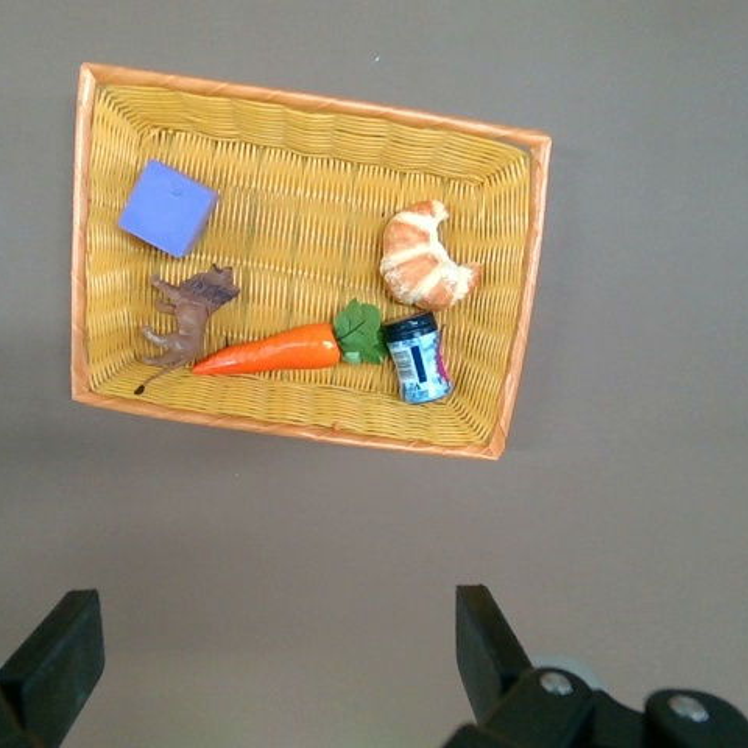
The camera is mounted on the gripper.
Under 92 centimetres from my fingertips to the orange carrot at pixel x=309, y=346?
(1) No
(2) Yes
2

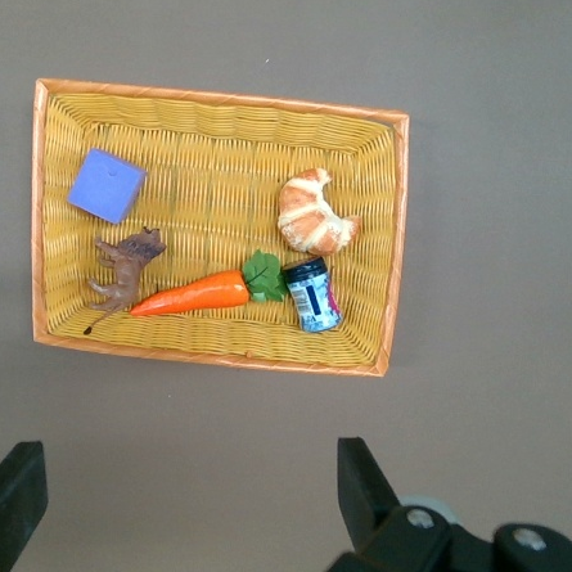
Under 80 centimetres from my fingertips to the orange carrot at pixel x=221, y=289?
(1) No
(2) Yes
2

